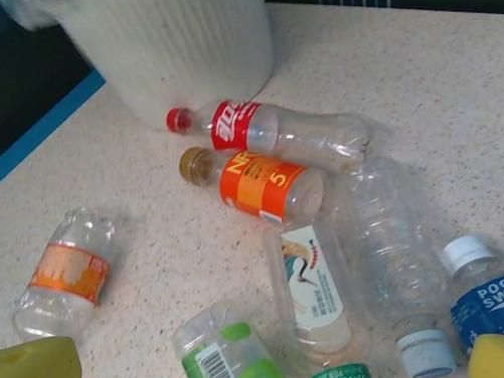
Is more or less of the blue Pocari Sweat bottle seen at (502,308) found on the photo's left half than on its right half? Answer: less
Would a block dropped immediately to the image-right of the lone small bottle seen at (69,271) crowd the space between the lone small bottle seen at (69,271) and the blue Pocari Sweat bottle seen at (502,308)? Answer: yes
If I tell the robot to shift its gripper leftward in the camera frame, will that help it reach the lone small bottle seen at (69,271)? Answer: yes
